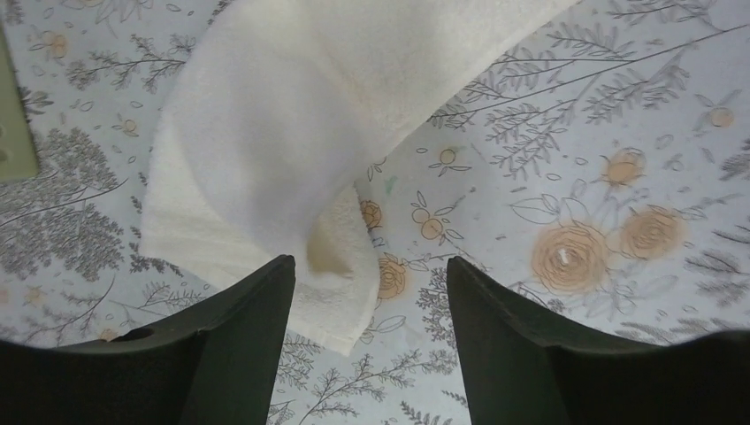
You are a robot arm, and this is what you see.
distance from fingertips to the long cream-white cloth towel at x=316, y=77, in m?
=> 0.106 m away.
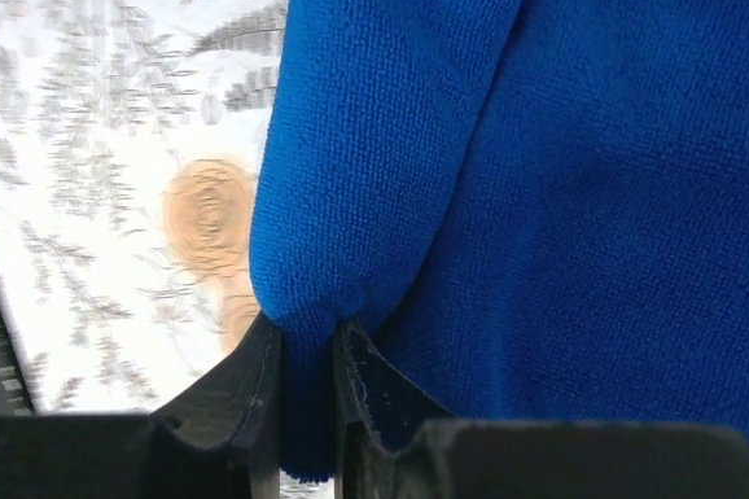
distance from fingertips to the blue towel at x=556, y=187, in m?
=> 0.070 m away.
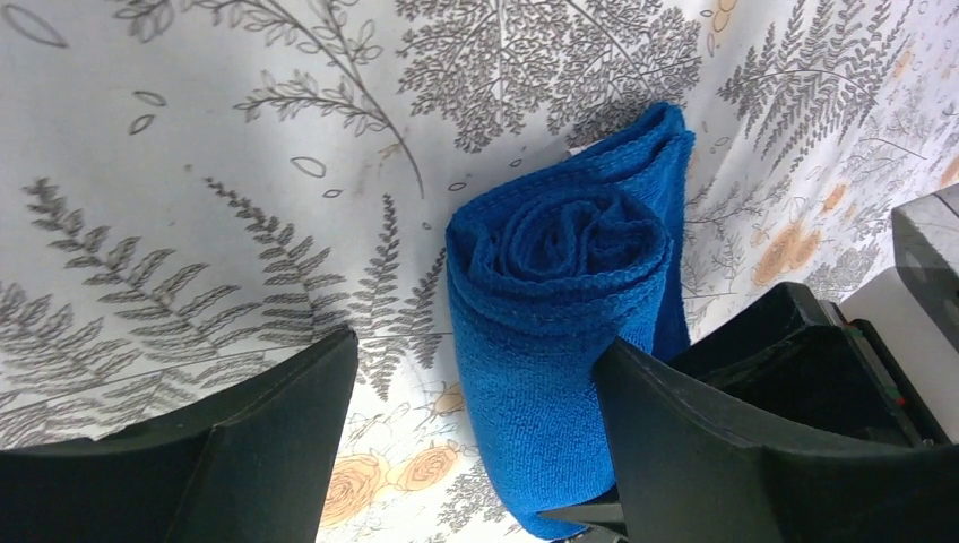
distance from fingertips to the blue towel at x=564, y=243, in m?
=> 0.040 m away.
